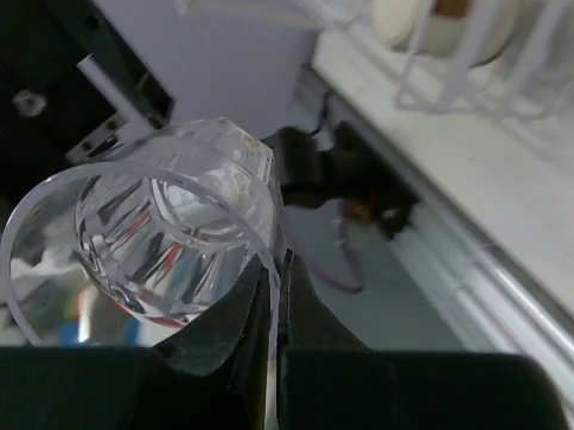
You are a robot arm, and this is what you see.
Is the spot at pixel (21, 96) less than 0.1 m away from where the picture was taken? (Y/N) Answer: N.
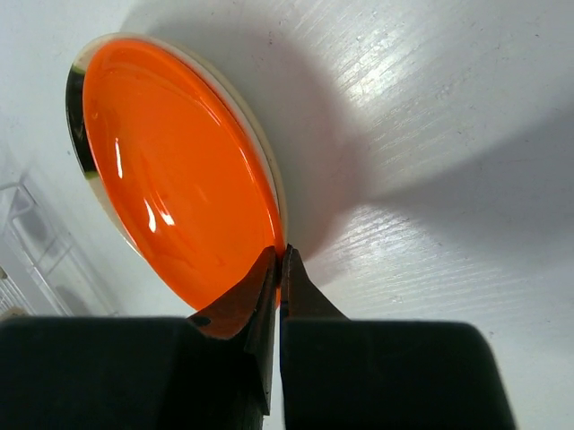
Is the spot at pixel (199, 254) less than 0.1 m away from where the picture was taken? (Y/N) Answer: N.
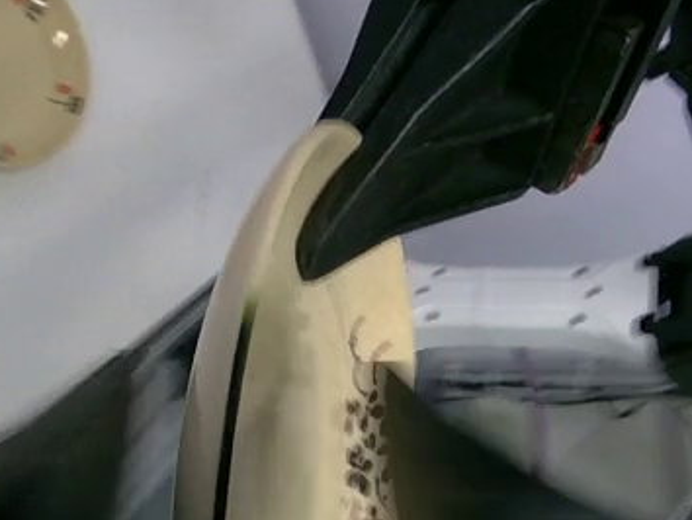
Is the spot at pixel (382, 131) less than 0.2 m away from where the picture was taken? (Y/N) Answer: Y.
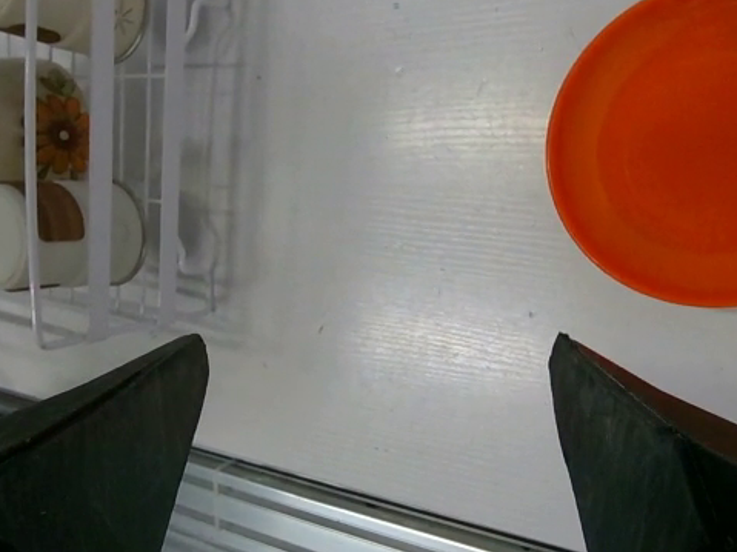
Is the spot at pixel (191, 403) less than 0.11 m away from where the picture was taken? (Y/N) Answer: N.
